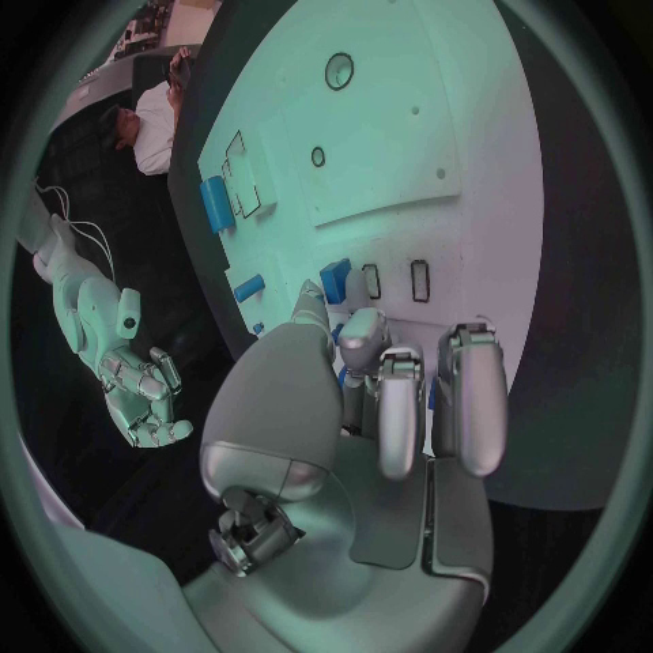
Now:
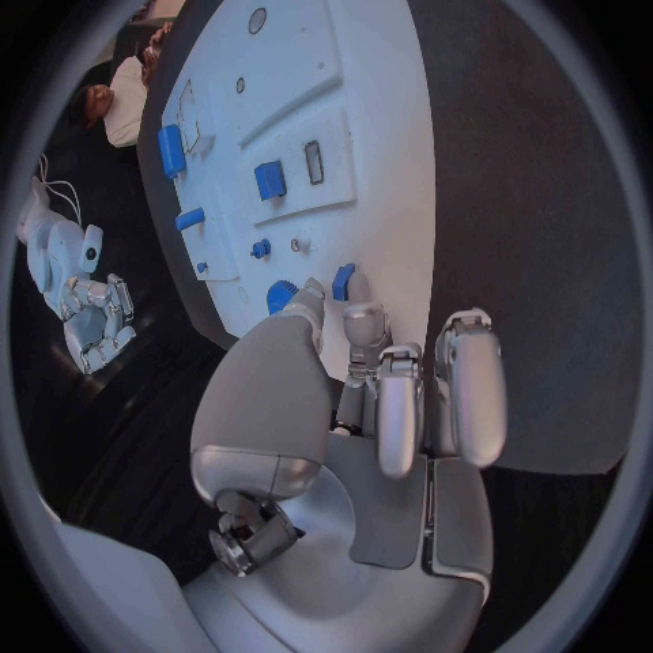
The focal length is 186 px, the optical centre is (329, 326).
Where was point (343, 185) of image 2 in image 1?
[450, 312]
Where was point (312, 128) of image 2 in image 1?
[421, 245]
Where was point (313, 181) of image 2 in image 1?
[416, 298]
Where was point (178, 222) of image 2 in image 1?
[234, 291]
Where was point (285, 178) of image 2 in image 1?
[380, 284]
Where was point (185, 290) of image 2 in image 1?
[228, 330]
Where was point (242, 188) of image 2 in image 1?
[318, 273]
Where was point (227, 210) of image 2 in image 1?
[293, 284]
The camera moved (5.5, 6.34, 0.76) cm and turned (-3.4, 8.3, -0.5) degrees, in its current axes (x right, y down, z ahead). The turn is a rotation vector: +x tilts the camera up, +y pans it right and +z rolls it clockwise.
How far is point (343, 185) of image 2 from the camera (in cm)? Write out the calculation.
Same point in image 1: (450, 312)
Lens distortion: too large to triangulate
Depth by eye ~ 11.4 cm
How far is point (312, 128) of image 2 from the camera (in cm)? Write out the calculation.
Same point in image 1: (421, 245)
Lens distortion: too large to triangulate
Depth by eye ~ 10.0 cm
